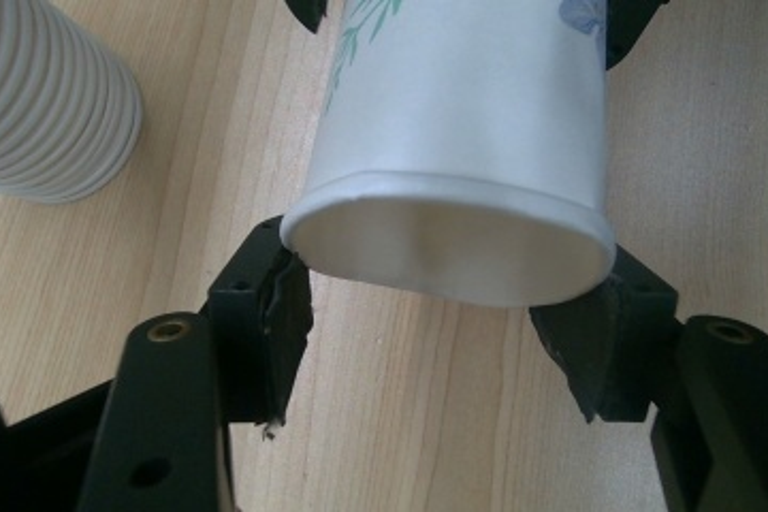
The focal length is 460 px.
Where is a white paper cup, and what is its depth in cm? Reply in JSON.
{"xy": [446, 210], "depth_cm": 6.5}
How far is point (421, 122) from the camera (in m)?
0.065
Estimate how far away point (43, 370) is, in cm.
18.2
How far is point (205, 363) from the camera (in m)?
0.067
